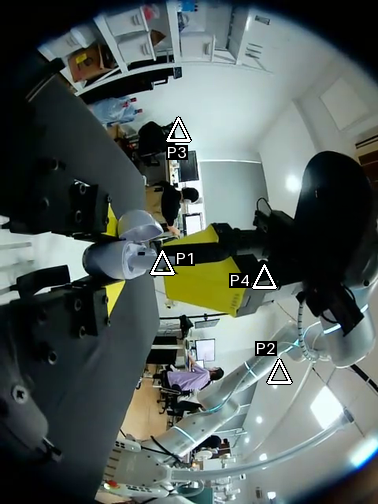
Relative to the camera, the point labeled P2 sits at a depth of 227.1 cm.
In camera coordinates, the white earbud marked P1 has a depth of 8.9 cm.
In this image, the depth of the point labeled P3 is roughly 204.6 cm.
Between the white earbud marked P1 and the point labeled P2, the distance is 355.0 cm.
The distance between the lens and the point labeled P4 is 7.2 cm.
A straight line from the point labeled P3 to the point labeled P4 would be 287.0 cm long.
